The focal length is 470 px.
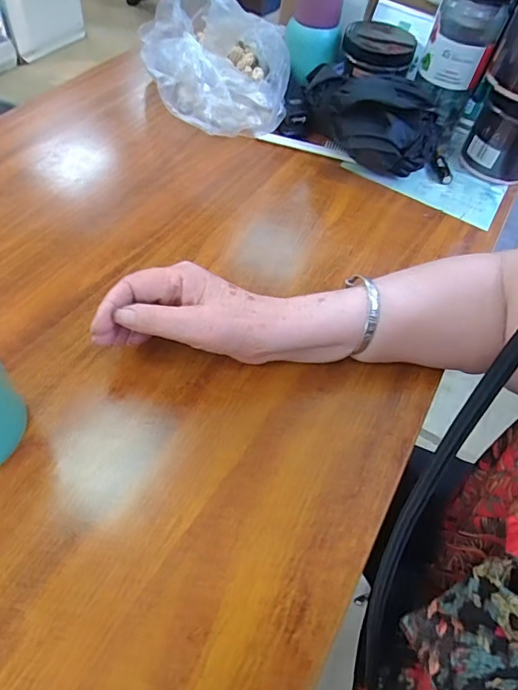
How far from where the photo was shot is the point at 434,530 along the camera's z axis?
501 millimetres

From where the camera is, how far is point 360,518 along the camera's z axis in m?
0.314

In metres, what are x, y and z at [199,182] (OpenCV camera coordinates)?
(-0.064, -0.174, 0.509)

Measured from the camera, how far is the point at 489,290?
1.172 ft

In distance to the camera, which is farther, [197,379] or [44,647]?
[197,379]

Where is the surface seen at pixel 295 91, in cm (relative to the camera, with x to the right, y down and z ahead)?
(4.4, -30.3, 56.5)

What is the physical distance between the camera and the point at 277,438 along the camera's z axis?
1.119ft

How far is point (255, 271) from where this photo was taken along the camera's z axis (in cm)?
43.5

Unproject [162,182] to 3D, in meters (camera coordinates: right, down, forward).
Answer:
(-0.102, -0.172, 0.499)

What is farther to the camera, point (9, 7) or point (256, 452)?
point (9, 7)

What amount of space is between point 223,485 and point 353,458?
0.315ft

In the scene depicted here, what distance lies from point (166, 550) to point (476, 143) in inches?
21.27

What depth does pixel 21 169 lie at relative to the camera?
48.6 centimetres

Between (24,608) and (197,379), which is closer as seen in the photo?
(24,608)

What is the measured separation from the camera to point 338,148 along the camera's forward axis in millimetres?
547

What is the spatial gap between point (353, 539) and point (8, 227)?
1.291 feet

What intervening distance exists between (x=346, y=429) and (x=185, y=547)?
0.464ft

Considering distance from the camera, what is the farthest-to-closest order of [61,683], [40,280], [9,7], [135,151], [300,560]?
[9,7] > [135,151] > [40,280] > [300,560] > [61,683]

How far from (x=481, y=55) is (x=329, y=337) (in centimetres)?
38.3

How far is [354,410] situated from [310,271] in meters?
0.145

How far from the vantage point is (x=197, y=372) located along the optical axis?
1.196 feet

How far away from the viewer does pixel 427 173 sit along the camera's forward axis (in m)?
0.551

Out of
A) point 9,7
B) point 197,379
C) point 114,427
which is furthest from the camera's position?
point 9,7
